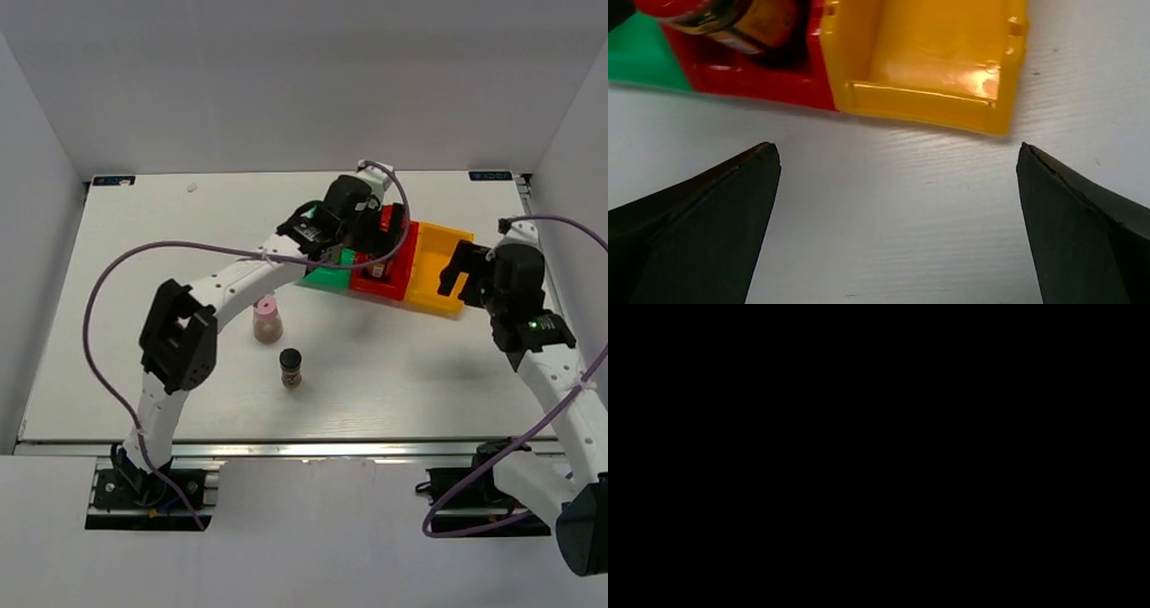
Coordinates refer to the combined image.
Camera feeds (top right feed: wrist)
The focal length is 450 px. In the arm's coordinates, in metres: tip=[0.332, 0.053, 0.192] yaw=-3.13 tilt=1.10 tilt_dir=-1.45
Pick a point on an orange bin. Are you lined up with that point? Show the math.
Orange bin: pixel (916, 103)
Spot straight below the gripper: (963, 176)
Gap right in the image ≈ -0.024 m
Gap up in the image ≈ 0.045 m
Image right, in the arm's axes = (cos(yaw), sin(yaw)) = (cos(-3.13), sin(-3.13)) = (-1.000, -0.012)
Image up, in the arm's axes = (-sin(yaw), cos(yaw)) = (0.012, -1.000)
Move = gap right · image right + gap up · image up = -0.024 · (-1.000, -0.012) + 0.045 · (0.012, -1.000) = (0.025, -0.045) m
Goal = tip + move = (0.332, 0.053) + (0.025, -0.045) = (0.357, 0.008) m
Length of the move = √(0.025² + (-0.045)²) = 0.051 m
Lined up (within 0.02 m)? 0.051 ≥ 0.02, so no
